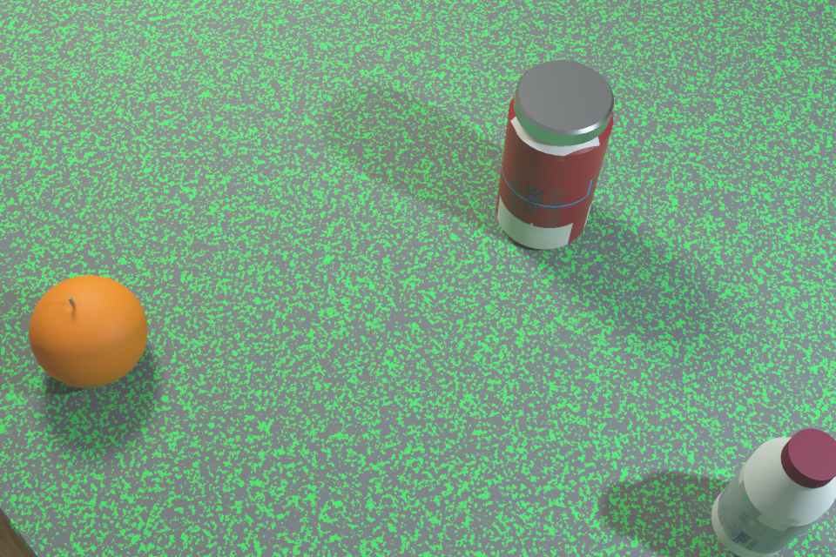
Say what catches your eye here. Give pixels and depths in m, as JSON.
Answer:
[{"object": "bottle", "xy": [777, 493], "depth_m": 0.556}]

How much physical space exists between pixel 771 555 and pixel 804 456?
12.1 cm

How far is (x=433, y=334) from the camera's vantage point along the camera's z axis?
28.12 inches

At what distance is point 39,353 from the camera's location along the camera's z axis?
646mm

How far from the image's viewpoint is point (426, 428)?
0.68 m

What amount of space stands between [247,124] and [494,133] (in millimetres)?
204

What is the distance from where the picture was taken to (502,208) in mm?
737

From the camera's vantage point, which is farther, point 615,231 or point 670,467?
point 615,231

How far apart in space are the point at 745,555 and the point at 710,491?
4.7 centimetres

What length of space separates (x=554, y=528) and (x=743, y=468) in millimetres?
127

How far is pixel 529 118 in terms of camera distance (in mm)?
640

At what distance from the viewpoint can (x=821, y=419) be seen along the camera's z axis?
68.2 cm

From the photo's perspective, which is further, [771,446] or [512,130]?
[512,130]

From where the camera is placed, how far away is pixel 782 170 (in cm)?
79.4

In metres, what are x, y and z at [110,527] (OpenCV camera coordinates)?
(-0.200, 0.162, 0.639)

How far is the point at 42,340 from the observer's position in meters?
0.64

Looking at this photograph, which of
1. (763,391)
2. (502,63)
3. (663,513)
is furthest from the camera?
(502,63)

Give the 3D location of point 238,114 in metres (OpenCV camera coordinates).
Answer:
(-0.150, -0.137, 0.820)
